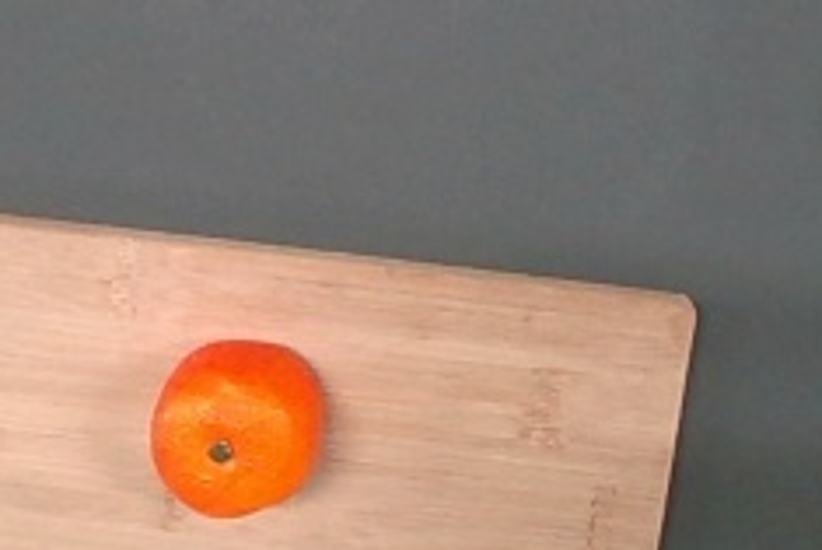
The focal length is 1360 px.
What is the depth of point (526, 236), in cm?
57.3
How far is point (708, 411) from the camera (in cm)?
58.7
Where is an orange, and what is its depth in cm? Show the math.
Pixel: (236, 432)
Edge pixels: (237, 341), (237, 516)
Apparent size = 516 - 341 = 175 px
Real size ≈ 6.9 cm
Distance = focal length × real size / apparent size = 1360 × 6.9 / 175 = 53.6 cm
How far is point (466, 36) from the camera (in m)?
0.556
